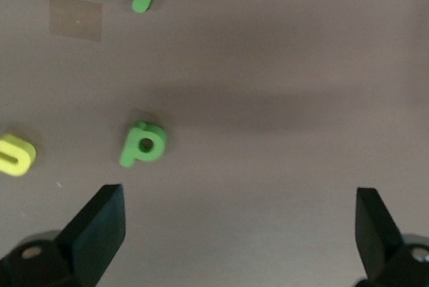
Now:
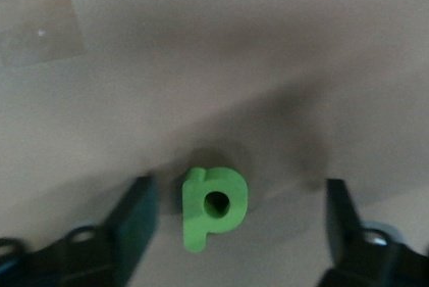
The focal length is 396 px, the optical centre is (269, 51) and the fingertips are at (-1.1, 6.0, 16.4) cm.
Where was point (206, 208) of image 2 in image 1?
[139, 146]
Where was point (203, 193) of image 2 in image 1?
[140, 137]
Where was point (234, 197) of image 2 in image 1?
[157, 143]
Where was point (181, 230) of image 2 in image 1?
[121, 153]
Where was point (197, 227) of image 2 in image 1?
[131, 153]
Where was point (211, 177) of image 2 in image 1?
[148, 129]
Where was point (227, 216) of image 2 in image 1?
[151, 152]
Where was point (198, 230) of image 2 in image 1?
[131, 155]
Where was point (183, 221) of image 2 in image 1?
[124, 148]
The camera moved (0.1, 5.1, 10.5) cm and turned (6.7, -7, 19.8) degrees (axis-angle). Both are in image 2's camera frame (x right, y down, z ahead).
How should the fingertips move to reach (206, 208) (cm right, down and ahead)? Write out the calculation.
Match in image 1: (139, 146)
Lens distortion: small
With the camera's turn undone = (139, 146) rotated by (-6.7, 7, -19.8) degrees = (234, 224)
Disparity in x = 234 - 206 = 28 px
Pixels from centre = 234 - 269 = -35 px
Depth = (focal length × move right - pixels from centre × move ahead) / disparity = (396 × 0.1 - (-35) × 10.5) / 28 = (39.6 - (-367.5)) / 28 = 407.1 / 28 = 14.5 cm
Right of the camera = (x - centre x) × depth / focal length = (206 - 269) × 14.5 / 396 = -2.3 cm
Down from the camera = (y - centre y) × depth / focal length = (208 - 51) × 14.5 / 396 = 5.7 cm
Offset = (right, down, depth) - fingertips = (-2.3, 5.7, 14.5) - (-1.1, 6.0, 16.4) = (-1.2, -0.3, -1.9) cm
Between the fingers? yes
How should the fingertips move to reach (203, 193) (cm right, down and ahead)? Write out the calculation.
Match in image 1: (140, 137)
Lens distortion: small
With the camera's turn undone = (140, 137) rotated by (-6.7, 7, -19.8) degrees = (232, 214)
Disparity in x = 232 - 203 = 29 px
Pixels from centre = 232 - 269 = -37 px
Depth = (focal length × move right - pixels from centre × move ahead) / disparity = (396 × 0.1 - (-37) × 10.5) / 29 = (39.6 - (-388.5)) / 29 = 428.1 / 29 = 14.8 cm
Right of the camera = (x - centre x) × depth / focal length = (203 - 269) × 14.8 / 396 = -2.5 cm
Down from the camera = (y - centre y) × depth / focal length = (193 - 51) × 14.8 / 396 = 5.3 cm
Offset = (right, down, depth) - fingertips = (-2.5, 5.3, 14.8) - (-1.1, 6.0, 16.4) = (-1.4, -0.7, -1.6) cm
Between the fingers? yes
